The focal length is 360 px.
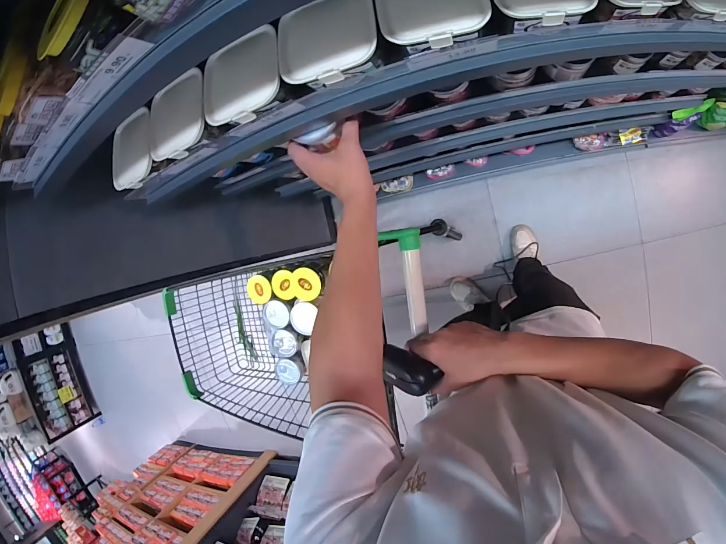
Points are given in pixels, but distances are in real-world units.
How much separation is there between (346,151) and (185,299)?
0.86 m

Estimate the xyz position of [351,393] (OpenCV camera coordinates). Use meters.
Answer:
(-0.016, 0.126, 0.362)

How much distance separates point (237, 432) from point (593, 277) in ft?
7.50

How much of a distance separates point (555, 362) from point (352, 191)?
0.33 meters

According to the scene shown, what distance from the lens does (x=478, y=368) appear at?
408 mm

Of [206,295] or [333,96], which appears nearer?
[333,96]

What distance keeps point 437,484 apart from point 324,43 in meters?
0.42

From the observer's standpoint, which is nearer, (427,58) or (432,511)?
(432,511)

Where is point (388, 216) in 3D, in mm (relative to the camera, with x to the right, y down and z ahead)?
(101, -226, 1441)

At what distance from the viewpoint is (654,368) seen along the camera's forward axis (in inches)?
10.72

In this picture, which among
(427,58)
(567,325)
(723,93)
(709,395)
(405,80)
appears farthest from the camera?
(723,93)

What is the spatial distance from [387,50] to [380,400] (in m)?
0.40

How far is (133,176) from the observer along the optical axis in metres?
0.43

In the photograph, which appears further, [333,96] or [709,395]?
[333,96]

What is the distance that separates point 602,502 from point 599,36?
1.488 ft

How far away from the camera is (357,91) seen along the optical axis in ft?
1.25

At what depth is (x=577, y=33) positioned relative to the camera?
0.28 meters

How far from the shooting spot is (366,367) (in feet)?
1.26

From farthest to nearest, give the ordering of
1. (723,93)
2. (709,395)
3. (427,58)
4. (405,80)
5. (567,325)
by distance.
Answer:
(723,93)
(567,325)
(405,80)
(427,58)
(709,395)

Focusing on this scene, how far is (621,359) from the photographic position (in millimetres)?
307

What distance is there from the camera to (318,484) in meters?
0.26

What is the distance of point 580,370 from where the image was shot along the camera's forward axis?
335 mm

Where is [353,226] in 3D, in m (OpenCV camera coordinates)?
(-0.012, -0.057, 0.448)
